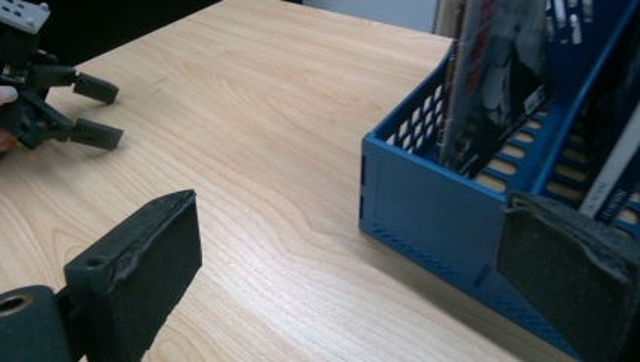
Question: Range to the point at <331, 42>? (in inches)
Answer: 17.8 in.

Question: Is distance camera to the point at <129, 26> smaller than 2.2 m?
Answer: Yes

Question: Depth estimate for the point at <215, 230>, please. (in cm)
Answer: 25.5 cm, roughly.

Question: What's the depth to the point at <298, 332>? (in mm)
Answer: About 198 mm.

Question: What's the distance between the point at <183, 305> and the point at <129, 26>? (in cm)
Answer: approx 151.0 cm

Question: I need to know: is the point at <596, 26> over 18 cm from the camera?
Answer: Yes

